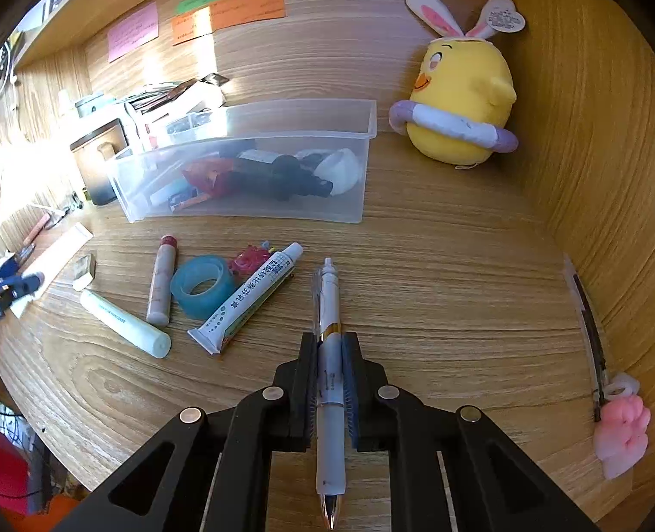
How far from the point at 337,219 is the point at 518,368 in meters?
0.165

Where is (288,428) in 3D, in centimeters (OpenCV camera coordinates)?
(-1.1, 4.5, 6.3)

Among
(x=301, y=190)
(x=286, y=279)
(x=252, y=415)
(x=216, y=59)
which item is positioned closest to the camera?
(x=252, y=415)

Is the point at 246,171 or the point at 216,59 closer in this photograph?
the point at 246,171

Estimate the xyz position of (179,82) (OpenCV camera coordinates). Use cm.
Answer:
(-26.3, -33.3, 33.8)

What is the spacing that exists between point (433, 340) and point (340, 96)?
0.386 meters

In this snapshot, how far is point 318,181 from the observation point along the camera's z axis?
185 millimetres

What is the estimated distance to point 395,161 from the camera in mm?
302

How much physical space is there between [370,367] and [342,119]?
28.7 centimetres

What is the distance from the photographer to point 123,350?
12.6 centimetres

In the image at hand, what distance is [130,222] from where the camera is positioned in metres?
0.237

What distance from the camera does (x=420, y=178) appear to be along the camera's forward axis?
0.269 meters

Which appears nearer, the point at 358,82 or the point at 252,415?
the point at 252,415

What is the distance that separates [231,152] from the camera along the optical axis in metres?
0.174

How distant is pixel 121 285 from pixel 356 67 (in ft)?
1.363

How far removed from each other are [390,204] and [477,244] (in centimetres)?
8.4

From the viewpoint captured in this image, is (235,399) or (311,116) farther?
(311,116)

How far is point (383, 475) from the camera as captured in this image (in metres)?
0.083

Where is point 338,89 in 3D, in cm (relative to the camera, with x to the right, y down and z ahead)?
(1.8, -27.9, 35.3)

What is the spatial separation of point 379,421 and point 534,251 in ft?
0.689

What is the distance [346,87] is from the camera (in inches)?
13.78

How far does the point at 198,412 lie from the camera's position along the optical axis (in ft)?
0.203

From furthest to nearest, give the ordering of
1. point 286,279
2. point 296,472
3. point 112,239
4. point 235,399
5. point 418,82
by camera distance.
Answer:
point 418,82 → point 112,239 → point 286,279 → point 235,399 → point 296,472
